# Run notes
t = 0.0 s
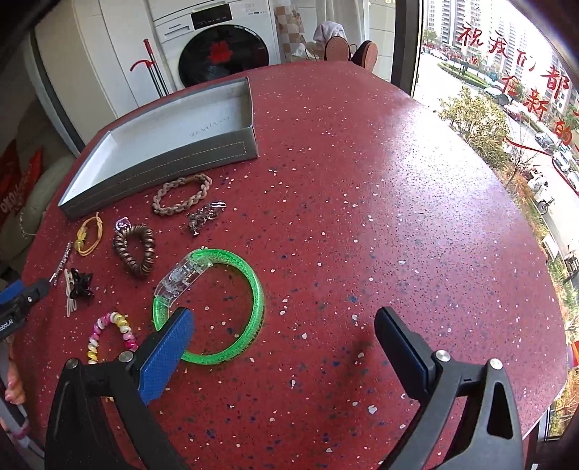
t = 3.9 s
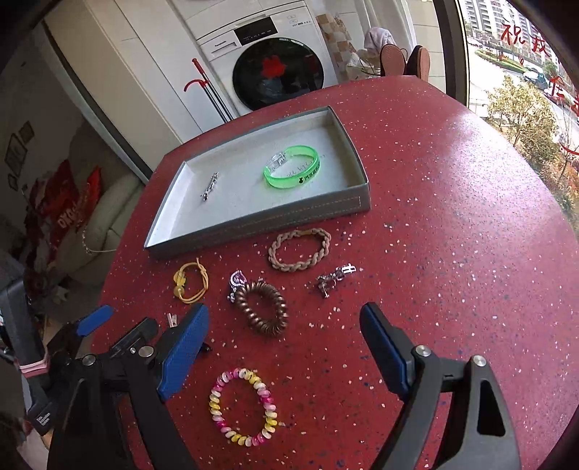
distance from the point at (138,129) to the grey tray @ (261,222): 42.4 inches
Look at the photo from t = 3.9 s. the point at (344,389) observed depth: 5.3 inches
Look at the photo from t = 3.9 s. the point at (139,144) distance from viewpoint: 35.2 inches
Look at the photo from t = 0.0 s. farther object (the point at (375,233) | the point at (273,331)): The point at (375,233)
